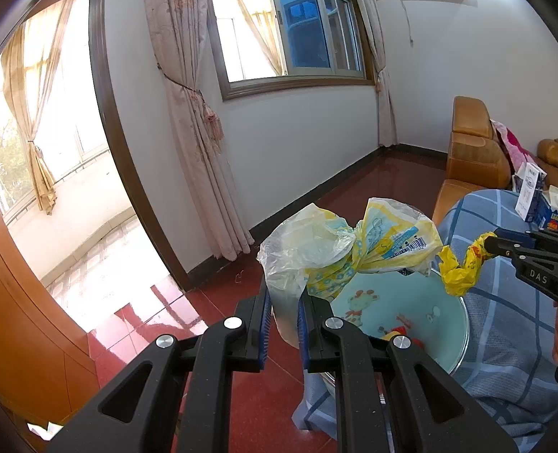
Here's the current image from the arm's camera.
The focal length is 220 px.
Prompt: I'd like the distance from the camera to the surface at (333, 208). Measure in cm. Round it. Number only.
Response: 161

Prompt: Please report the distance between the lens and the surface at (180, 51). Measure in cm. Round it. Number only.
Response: 60

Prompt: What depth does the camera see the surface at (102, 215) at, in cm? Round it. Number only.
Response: 201

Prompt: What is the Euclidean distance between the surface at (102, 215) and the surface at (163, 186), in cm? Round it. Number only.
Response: 195

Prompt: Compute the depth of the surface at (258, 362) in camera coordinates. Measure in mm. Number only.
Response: 64

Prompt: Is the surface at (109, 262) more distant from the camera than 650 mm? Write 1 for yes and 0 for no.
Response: 1

